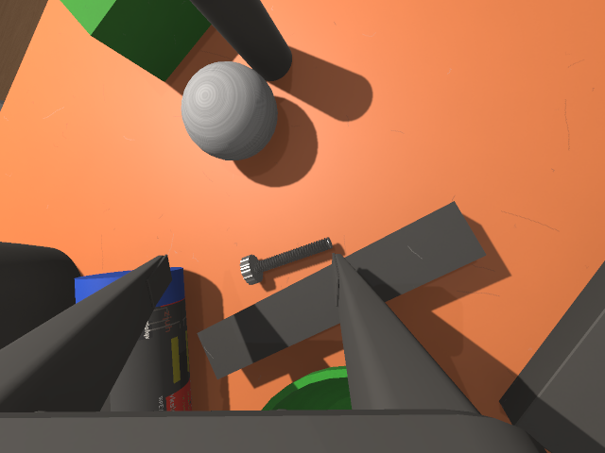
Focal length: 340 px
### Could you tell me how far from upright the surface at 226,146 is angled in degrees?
approximately 28°

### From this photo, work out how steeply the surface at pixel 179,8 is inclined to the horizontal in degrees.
approximately 90°

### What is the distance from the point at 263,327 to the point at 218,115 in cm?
approximately 9.2 cm

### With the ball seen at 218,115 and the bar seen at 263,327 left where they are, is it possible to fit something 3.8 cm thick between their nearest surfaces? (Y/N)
Y

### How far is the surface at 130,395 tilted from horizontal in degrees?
approximately 36°

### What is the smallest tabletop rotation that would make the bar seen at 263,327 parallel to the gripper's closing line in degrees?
approximately 28°

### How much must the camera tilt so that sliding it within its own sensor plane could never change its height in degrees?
approximately 16°

